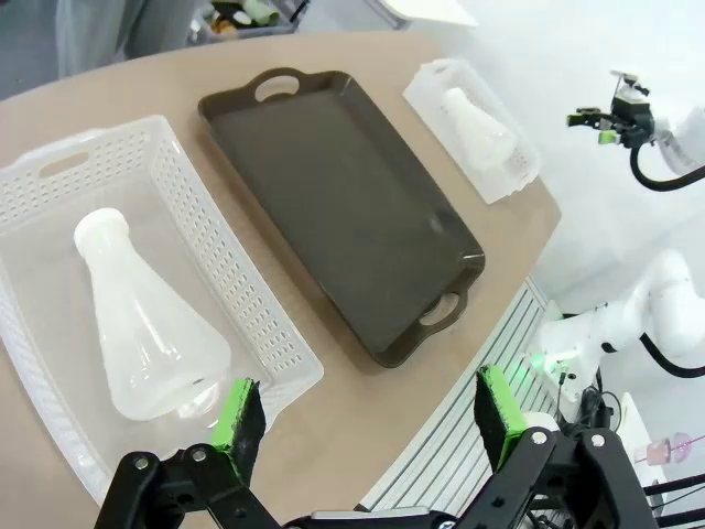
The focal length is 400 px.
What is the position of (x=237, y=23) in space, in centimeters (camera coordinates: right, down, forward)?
(-57.5, -125.0, 170.6)

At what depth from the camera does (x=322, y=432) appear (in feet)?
1.256

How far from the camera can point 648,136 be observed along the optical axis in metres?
0.565

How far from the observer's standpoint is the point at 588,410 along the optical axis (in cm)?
86.7

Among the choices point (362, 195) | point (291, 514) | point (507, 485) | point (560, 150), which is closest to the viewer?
point (507, 485)

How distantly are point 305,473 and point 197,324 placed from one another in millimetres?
185

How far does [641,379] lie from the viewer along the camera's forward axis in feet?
4.384

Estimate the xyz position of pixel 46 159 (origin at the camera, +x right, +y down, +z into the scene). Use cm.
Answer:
(-25.7, -9.3, 25.9)

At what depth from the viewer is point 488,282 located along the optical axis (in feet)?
2.031

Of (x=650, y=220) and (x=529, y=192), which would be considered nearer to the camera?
(x=529, y=192)

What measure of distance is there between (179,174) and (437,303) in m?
0.360

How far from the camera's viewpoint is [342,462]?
14.95 inches

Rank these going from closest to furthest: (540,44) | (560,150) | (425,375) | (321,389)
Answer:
(321,389)
(425,375)
(540,44)
(560,150)

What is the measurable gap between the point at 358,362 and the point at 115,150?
336 mm

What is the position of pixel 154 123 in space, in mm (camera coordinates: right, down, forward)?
(-183, -137, 326)

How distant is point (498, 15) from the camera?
1197 mm

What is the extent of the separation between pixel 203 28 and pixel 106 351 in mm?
1800

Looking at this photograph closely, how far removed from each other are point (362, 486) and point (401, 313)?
0.700ft

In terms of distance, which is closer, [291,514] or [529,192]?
[291,514]

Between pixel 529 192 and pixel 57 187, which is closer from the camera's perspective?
pixel 57 187

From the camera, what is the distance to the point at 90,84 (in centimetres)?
37.5

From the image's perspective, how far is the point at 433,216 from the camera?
596mm

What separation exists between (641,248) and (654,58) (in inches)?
27.84
